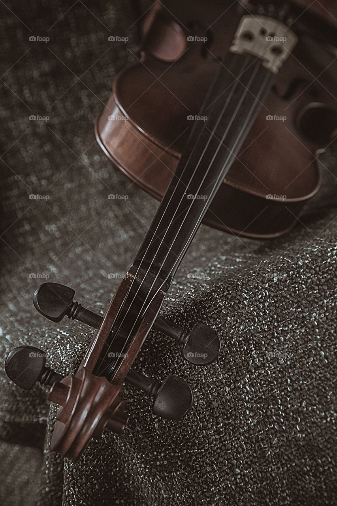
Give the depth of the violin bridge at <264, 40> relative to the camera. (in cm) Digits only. 34
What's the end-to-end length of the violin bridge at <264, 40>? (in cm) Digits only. 4
